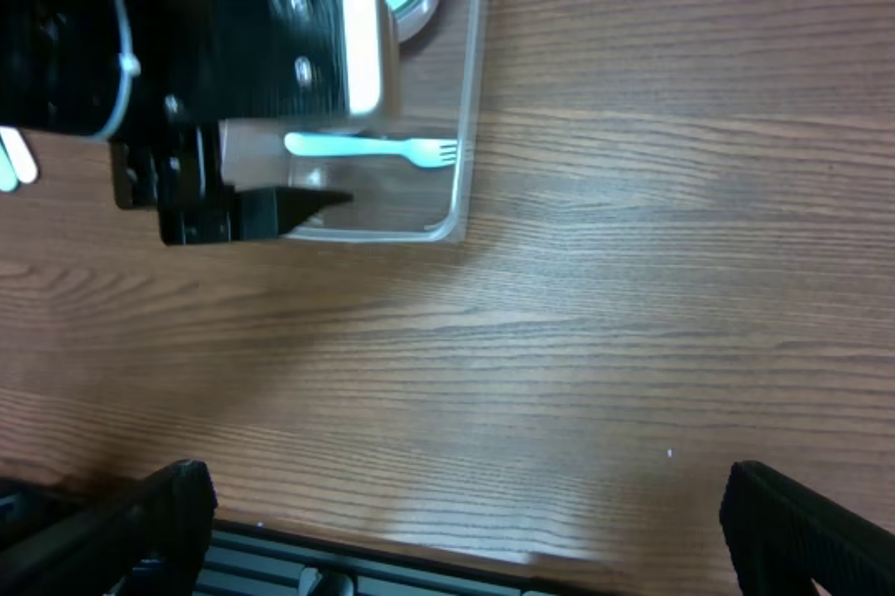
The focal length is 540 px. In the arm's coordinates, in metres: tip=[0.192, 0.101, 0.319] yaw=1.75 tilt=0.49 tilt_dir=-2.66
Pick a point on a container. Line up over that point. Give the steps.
Container: pixel (406, 207)
Going straight down, the gripper lands at: (528, 354)
Error right in the picture ≈ -0.099 m
Error up in the picture ≈ 0.119 m
Picture right, in the arm's axes = (cos(yaw), sin(yaw)) = (cos(1.75), sin(1.75)) = (-0.178, 0.984)
Picture up, in the arm's axes = (-sin(yaw), cos(yaw)) = (-0.984, -0.178)
Move = error right × picture right + error up × picture up = -0.099 × (-0.178, 0.984) + 0.119 × (-0.984, -0.178) = (-0.099, -0.119) m
Goal = tip + move = (0.192, 0.101) + (-0.099, -0.119) = (0.093, -0.018) m
Length of the move = √((-0.099)² + (-0.119)²) = 0.155 m
Lined up already (within 0.02 m)? 0.155 ≥ 0.02, so no
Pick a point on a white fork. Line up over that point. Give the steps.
White fork: pixel (428, 151)
Going straight down, the gripper lands at: (528, 354)
Error right in the picture ≈ -0.079 m
Error up in the picture ≈ 0.161 m
Picture right, in the arm's axes = (cos(yaw), sin(yaw)) = (cos(1.75), sin(1.75)) = (-0.178, 0.984)
Picture up, in the arm's axes = (-sin(yaw), cos(yaw)) = (-0.984, -0.178)
Move = error right × picture right + error up × picture up = -0.079 × (-0.178, 0.984) + 0.161 × (-0.984, -0.178) = (-0.144, -0.106) m
Goal = tip + move = (0.192, 0.101) + (-0.144, -0.106) = (0.048, -0.005) m
Length of the move = √((-0.144)² + (-0.106)²) = 0.179 m
Lined up already (within 0.02 m)? 0.179 ≥ 0.02, so no
